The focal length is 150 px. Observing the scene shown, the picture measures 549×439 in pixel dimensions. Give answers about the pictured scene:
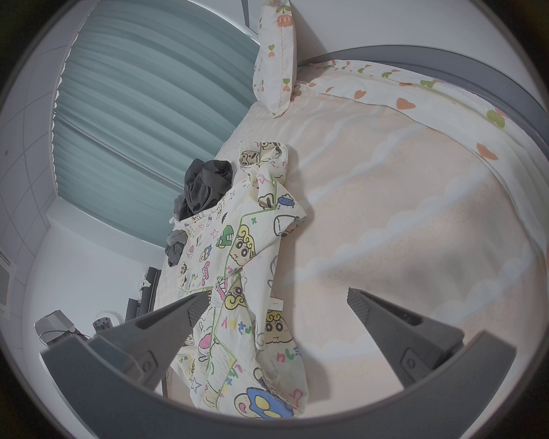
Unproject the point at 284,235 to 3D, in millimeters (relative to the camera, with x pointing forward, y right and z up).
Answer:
(185, 12, -20)

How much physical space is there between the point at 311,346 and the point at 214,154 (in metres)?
1.692

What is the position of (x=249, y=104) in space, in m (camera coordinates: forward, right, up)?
(1.178, -0.237, 1.091)

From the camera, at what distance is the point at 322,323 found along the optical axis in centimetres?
11.0

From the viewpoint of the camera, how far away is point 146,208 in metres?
1.738

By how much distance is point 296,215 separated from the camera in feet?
0.521

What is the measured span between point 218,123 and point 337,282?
158.0cm

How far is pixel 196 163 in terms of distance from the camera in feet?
1.571

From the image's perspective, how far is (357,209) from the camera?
0.432 ft

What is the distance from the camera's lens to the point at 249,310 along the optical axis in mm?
141

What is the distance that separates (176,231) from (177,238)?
1.82 inches

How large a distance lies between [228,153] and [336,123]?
0.637 m

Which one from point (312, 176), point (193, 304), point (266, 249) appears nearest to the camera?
point (193, 304)

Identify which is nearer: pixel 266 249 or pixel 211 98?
pixel 266 249

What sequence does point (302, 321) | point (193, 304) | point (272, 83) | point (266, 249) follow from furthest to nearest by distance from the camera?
point (272, 83) → point (266, 249) → point (302, 321) → point (193, 304)

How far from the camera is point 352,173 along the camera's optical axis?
14.9 centimetres

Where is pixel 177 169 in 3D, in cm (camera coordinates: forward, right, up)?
(146.0, -111.2, 56.9)

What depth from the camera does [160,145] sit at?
1.211 meters

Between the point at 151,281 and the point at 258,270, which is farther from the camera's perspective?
the point at 151,281

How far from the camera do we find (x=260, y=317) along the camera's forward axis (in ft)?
0.404

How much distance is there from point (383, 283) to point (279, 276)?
111 millimetres

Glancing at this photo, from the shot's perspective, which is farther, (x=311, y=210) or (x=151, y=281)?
(x=151, y=281)

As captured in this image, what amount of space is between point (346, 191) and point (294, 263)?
9.7 centimetres
